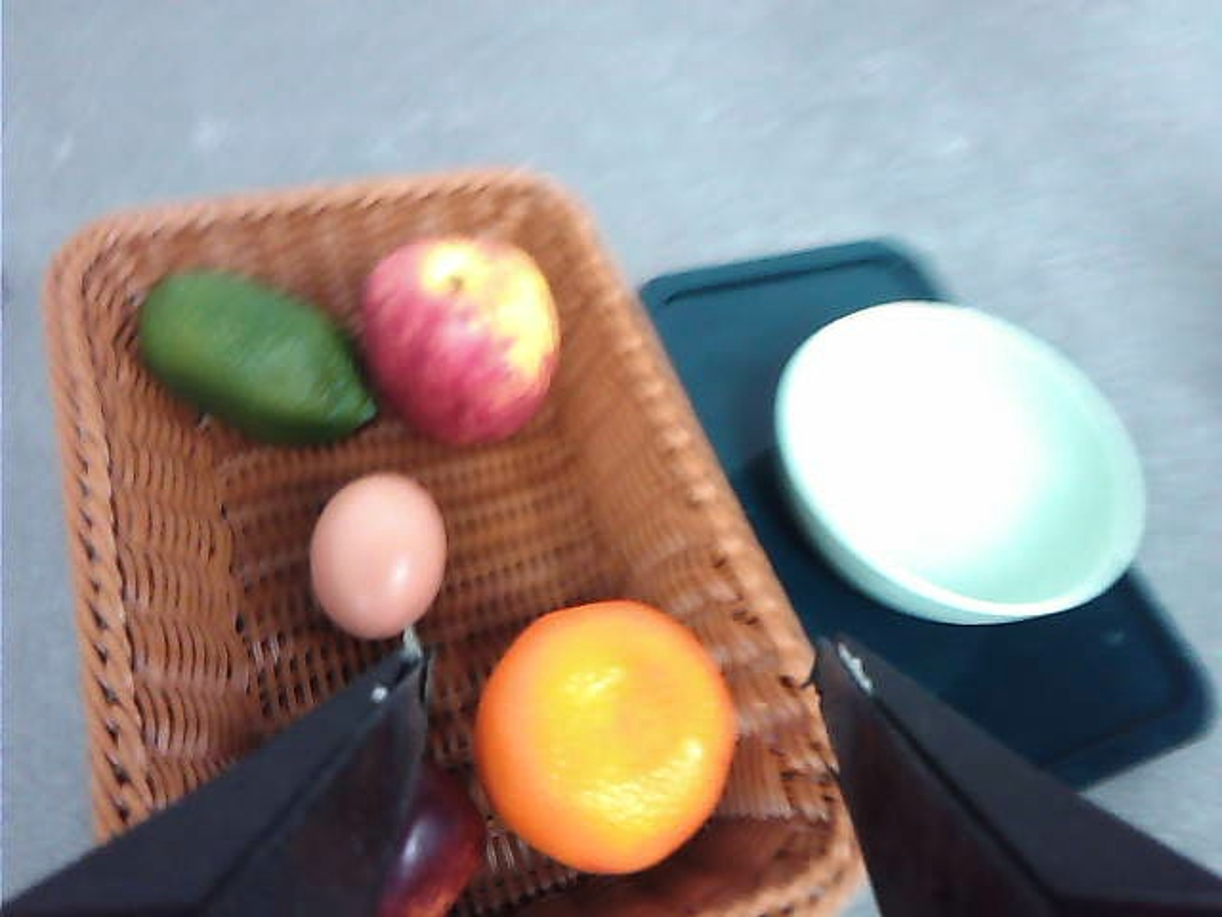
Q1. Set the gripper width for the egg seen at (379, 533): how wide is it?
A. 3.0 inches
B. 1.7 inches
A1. B.

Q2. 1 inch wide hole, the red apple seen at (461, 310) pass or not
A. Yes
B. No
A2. B.

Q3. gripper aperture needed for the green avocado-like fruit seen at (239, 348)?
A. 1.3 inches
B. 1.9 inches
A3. B.

